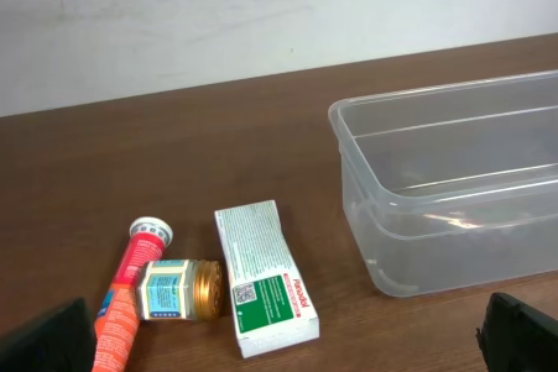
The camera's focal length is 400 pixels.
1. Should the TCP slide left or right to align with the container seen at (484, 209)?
right
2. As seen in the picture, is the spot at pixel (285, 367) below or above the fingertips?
below
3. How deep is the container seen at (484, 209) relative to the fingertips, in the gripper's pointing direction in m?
0.130 m
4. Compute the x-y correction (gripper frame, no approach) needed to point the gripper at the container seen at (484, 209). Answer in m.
right 0.112 m, down 0.048 m
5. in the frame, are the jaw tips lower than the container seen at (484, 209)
yes
